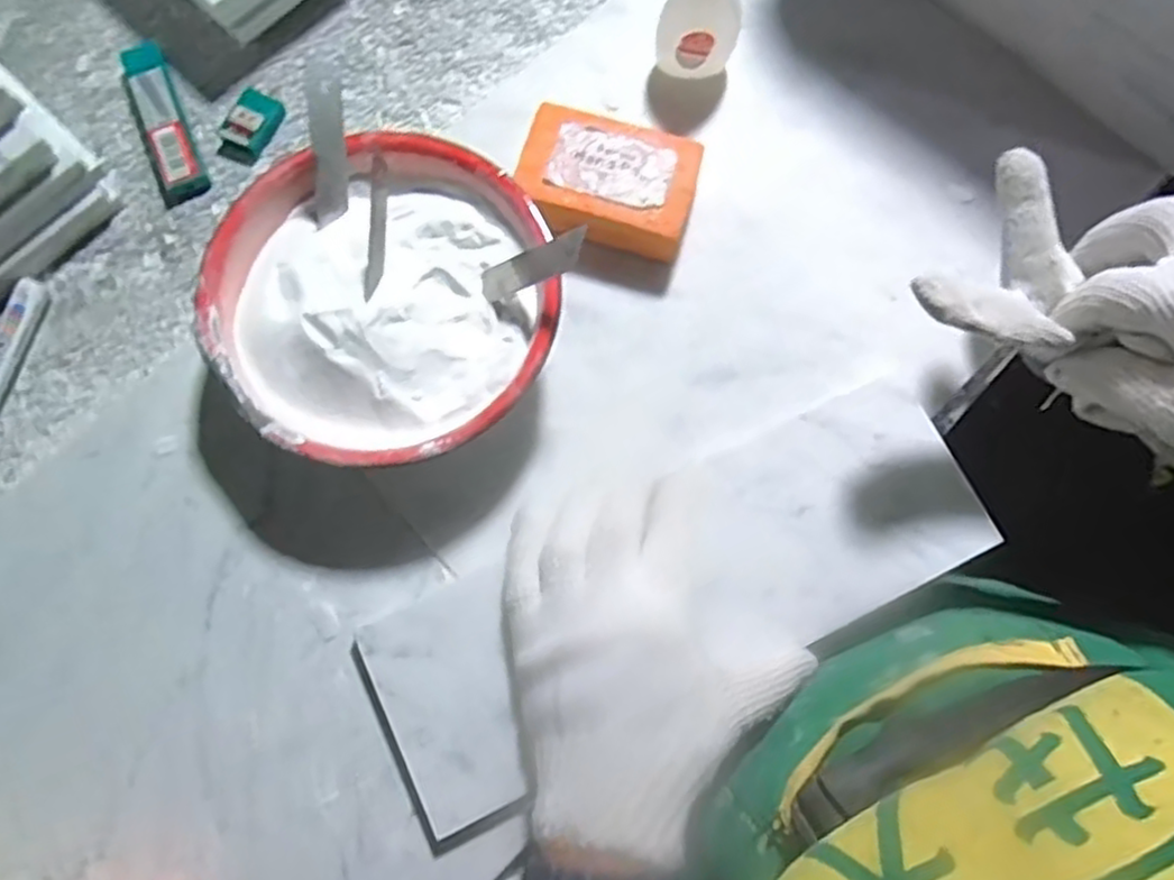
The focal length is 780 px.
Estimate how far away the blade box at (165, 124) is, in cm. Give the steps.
Edges: (134, 46), (190, 199)
Actual size ≈ 9.5 cm
Size in pixels = sqrt((190 - 134)^2 + (199 - 46)^2) = 163 px
Distance from the camera = focal length * actual size / size in pixels = 780 * 9.5 / 163 = 45.5 cm
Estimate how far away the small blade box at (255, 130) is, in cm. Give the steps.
Edges: (268, 95), (229, 159)
Actual size ≈ 4.3 cm
Size in pixels = sqrt((268 - 229)^2 + (159 - 95)^2) = 75 px
Distance from the camera = focal length * actual size / size in pixels = 780 * 4.3 / 75 = 44.7 cm
